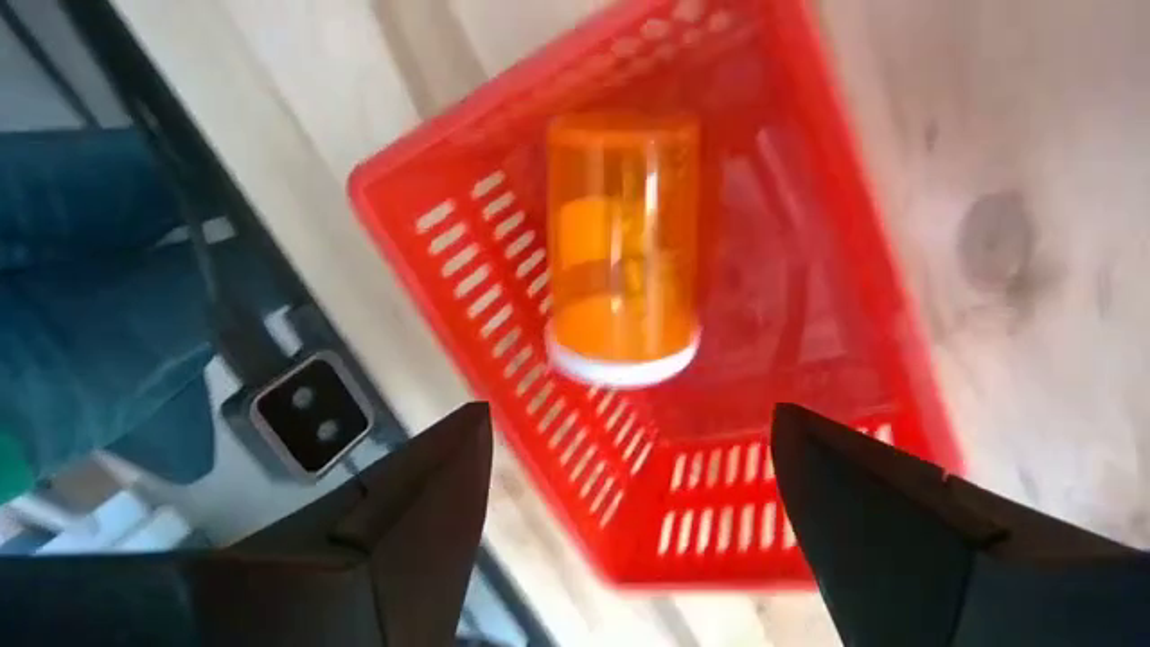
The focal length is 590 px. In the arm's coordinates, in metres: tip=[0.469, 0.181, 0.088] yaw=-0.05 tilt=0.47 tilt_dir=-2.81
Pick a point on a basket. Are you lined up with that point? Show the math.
Basket: pixel (538, 389)
Where the gripper would land: (738, 256)
Error right in the image ~ -0.048 m
Error up in the image ~ -0.038 m
Image right, in the arm's axes = (cos(yaw), sin(yaw)) = (cos(-0.05), sin(-0.05)) = (0.999, -0.050)
Image up, in the arm's axes = (-sin(yaw), cos(yaw)) = (0.050, 0.999)
Move = error right * image right + error up * image up = -0.048 * (0.999, -0.050) + (-0.038) * (0.050, 0.999) = (-0.050, -0.036) m
Goal = tip + move = (0.469, 0.181) + (-0.050, -0.036) = (0.419, 0.145) m
Length of the move = sqrt((-0.050)**2 + (-0.036)**2) = 0.062 m
Lined up (within 0.02 m)? 0.062 >= 0.02, so no
